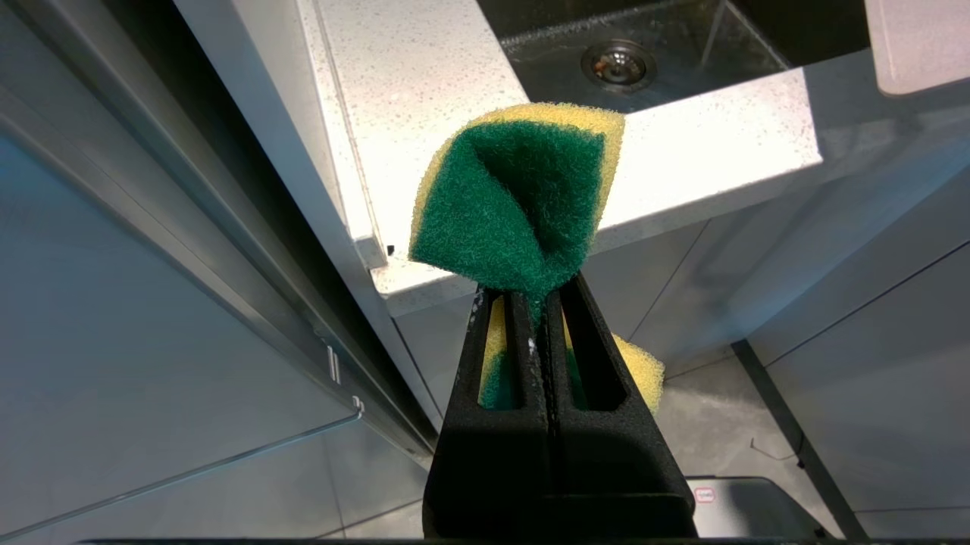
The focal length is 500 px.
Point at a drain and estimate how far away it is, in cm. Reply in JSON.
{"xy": [617, 63], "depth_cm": 78.0}
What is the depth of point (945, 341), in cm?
68.3
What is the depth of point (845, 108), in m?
0.412
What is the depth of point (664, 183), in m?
0.378
